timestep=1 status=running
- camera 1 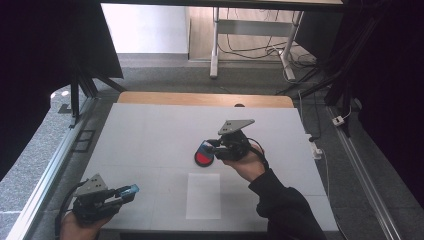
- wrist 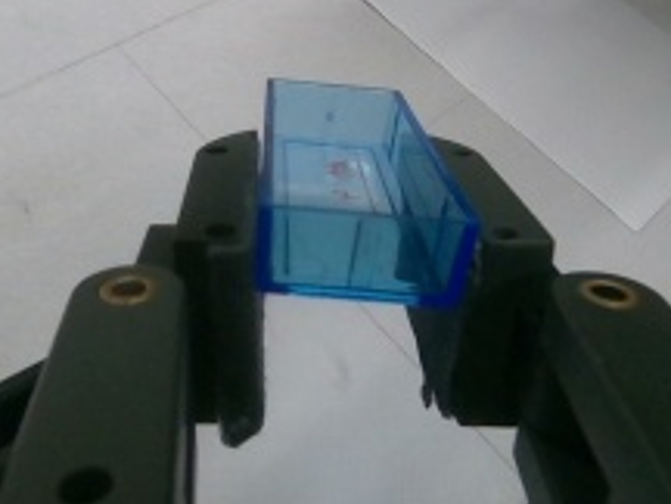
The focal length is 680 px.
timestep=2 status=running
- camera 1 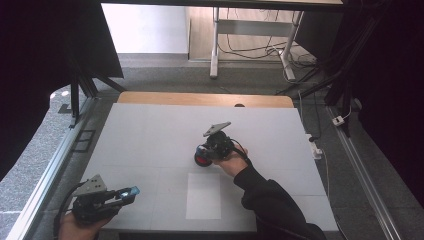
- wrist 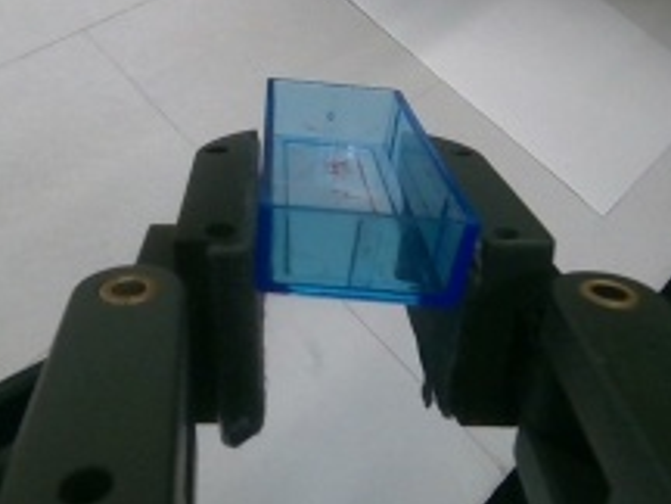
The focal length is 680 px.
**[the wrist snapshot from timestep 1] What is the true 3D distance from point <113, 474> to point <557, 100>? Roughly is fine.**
about 255 mm

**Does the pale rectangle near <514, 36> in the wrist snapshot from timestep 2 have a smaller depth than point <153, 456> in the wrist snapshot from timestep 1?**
no

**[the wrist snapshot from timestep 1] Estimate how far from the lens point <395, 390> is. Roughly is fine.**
about 196 mm

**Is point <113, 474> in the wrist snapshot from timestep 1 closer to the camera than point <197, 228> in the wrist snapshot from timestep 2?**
yes

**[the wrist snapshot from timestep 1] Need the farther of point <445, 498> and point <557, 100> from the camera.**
point <557, 100>

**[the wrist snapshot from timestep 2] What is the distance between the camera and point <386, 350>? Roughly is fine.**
about 202 mm

